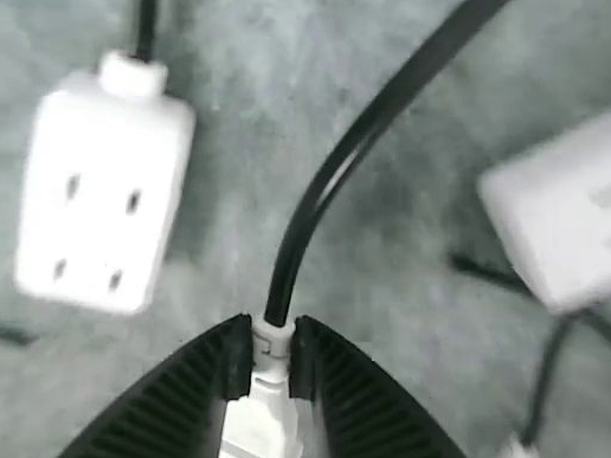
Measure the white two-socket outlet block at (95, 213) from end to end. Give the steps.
Actual span ≈ 5.7 cm
Edges: (77, 305), (128, 57)
Apparent span = √((128 − 77)² + (305 − 57)²) = 253 px
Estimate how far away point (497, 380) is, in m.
0.161
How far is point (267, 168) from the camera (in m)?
0.128
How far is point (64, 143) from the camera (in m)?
0.104
